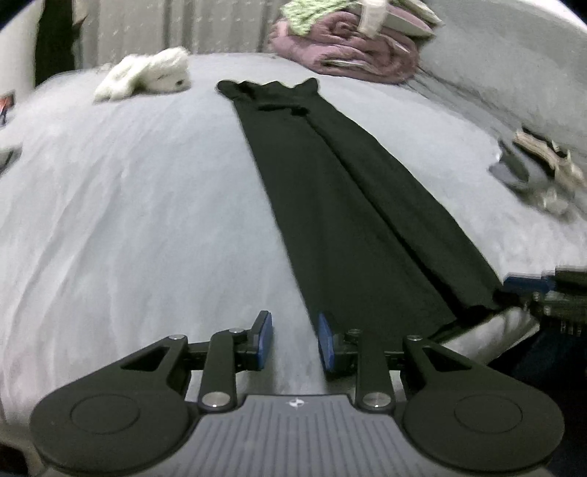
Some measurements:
In this picture, how far from the camera is the spot at x=407, y=249? In inches, please. A rough figure will do.
Answer: 10
Determine whether the spot at x=251, y=54 is positioned at a distance of less than 93 inches from the camera. (Y/N)
Answer: Y
the spot at x=122, y=243 vs the spot at x=216, y=68, which is further away
Answer: spot at x=216, y=68
Compute the norm of the vector from the spot at x=251, y=54 to the spot at x=122, y=243. In inches, please. A rough figure will do.
Answer: 54
Determine whether the spot at x=460, y=301 is positioned farther from the camera than the spot at x=294, y=119. (Y/N)
Answer: N
Estimate the distance between the camera and the spot at x=457, y=291. In inches, please. A rough figure will do.
Answer: 8
What's the length of the vector from the spot at x=407, y=249 to the spot at x=216, y=68? In inches, please. A rough figure will do.
Answer: 36
How far does the spot at x=457, y=291 sit from the spot at x=294, y=119? In inches, please. A rough figure will do.
Answer: 14
